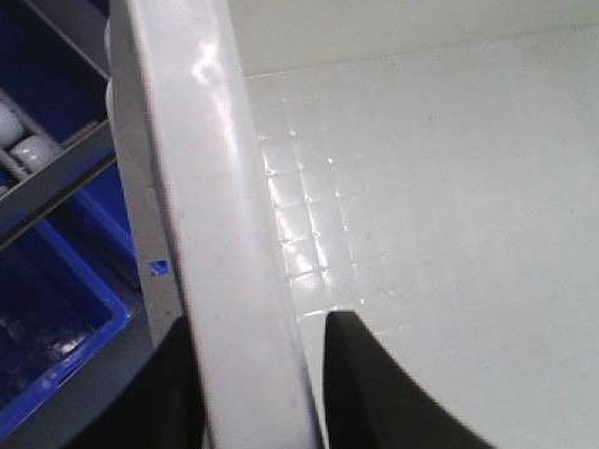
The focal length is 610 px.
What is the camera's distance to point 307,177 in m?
0.322

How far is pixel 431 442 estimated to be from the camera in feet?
0.255

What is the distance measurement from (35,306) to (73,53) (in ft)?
1.708

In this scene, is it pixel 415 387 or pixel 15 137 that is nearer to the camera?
pixel 415 387

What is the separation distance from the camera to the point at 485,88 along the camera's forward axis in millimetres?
359

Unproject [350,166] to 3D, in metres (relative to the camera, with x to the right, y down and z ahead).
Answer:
(0.027, -0.031, 0.329)

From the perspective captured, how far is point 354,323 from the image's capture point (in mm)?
114

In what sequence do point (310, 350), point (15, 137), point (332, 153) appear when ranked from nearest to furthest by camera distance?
point (310, 350) < point (332, 153) < point (15, 137)

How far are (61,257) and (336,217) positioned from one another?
0.563m

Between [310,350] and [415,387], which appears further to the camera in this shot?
[310,350]

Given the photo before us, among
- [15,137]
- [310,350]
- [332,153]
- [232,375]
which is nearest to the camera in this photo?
[232,375]

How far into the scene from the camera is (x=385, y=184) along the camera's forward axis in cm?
33.3

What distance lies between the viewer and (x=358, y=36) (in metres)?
0.310

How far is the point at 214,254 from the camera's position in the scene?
88 millimetres

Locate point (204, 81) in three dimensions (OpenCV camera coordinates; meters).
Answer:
(-0.014, -0.022, 0.092)

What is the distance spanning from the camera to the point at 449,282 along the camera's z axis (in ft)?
1.085

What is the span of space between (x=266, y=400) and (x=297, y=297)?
0.726 ft

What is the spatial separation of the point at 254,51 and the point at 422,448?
25.4 cm

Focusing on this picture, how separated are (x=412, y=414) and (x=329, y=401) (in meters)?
0.032

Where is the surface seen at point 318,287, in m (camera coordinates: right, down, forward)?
(0.010, 0.032, 0.309)

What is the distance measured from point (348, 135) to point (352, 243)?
5.9 cm

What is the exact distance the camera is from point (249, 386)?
0.085 meters
